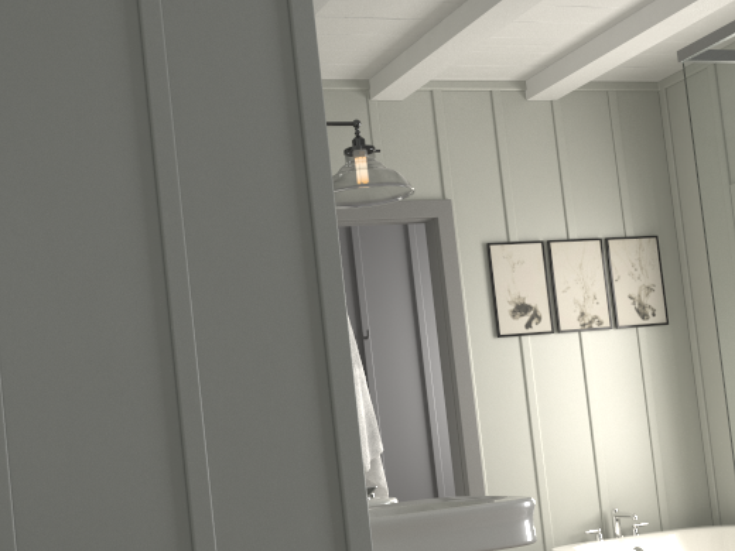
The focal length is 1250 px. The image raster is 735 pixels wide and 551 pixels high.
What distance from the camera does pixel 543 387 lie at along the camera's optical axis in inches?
241

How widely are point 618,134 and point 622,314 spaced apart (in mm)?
926

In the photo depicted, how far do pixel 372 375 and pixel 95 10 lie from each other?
15.5 feet

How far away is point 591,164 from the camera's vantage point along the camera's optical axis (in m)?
6.44

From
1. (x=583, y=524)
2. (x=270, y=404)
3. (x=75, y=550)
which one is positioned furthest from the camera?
(x=583, y=524)

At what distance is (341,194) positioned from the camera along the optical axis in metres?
3.00

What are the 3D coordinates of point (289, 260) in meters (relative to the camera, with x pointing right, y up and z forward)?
(-0.17, 0.03, 2.69)

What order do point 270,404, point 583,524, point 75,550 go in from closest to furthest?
point 75,550 → point 270,404 → point 583,524

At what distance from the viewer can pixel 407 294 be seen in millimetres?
7374

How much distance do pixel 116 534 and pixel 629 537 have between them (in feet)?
13.2

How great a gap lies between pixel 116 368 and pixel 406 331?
16.0 feet

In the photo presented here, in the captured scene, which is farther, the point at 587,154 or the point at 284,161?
the point at 587,154

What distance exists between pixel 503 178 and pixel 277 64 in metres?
3.55

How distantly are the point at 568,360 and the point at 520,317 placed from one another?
1.12 feet

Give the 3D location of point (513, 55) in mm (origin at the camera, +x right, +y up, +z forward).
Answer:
(673, 1009, 5916)

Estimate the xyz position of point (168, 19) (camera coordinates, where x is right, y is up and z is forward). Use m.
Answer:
(-0.42, 0.54, 2.68)

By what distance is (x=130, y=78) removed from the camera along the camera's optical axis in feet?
8.61

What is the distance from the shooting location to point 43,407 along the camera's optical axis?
2.43 metres

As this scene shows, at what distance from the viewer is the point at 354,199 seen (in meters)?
3.02

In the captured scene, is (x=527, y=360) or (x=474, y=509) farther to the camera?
(x=527, y=360)

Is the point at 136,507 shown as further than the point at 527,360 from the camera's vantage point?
No

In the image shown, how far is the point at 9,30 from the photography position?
254 cm

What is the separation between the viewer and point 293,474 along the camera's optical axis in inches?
103
